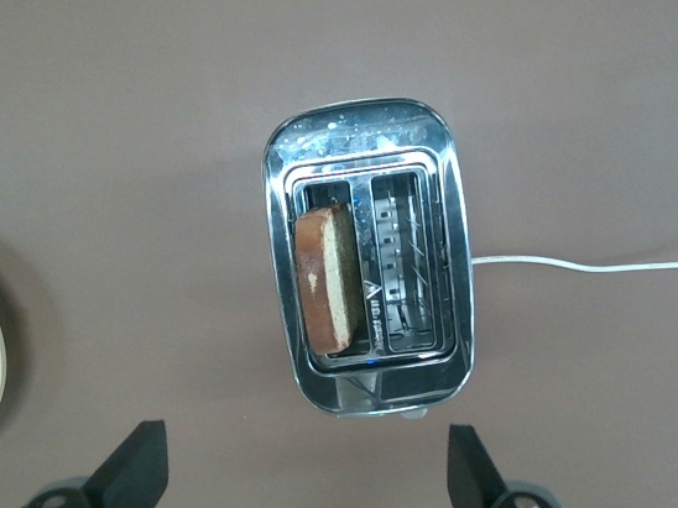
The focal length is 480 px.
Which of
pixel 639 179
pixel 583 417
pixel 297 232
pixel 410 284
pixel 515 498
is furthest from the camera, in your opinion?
pixel 583 417

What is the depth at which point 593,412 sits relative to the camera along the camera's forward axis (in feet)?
1.870

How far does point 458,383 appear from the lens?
0.385 meters

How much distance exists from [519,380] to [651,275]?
0.195 m

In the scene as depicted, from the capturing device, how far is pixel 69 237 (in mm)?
567

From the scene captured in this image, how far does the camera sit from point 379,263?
0.377 meters

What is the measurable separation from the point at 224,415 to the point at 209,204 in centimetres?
25.9

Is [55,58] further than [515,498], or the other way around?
[55,58]

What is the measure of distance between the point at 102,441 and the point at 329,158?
0.485m

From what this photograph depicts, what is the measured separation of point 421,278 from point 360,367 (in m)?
0.087

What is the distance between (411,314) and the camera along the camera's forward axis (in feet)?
1.271

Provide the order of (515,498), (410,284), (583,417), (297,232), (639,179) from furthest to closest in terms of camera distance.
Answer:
(583,417)
(639,179)
(410,284)
(297,232)
(515,498)

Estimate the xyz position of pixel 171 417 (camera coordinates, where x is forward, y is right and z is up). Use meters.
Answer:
(0.590, -0.208, -0.203)

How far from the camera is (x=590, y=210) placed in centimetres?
54.1

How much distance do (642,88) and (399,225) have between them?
0.359 metres

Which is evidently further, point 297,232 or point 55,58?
point 55,58

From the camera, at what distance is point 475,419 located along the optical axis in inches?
22.70

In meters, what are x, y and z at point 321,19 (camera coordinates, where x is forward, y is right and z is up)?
(0.526, -0.020, 0.257)

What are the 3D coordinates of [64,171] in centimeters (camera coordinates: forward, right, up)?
(55.7, -31.8, 9.6)

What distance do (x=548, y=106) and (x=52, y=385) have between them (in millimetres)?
676

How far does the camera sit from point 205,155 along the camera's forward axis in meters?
0.549

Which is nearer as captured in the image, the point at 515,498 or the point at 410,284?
the point at 515,498

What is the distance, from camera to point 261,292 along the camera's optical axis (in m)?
0.567
